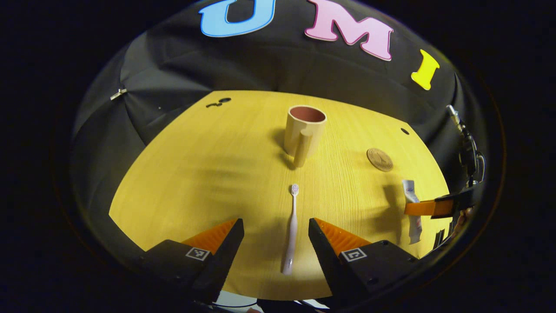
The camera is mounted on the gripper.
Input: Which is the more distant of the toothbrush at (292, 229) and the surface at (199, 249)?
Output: the toothbrush at (292, 229)
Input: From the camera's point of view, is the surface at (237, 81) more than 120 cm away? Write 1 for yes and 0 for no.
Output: 0
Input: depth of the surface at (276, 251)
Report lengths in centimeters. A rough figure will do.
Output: 17 cm
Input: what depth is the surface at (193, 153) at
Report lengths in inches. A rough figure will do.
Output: 12 in
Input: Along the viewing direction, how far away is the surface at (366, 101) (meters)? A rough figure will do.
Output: 0.48 m
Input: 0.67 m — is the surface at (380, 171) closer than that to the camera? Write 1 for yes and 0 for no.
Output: 1
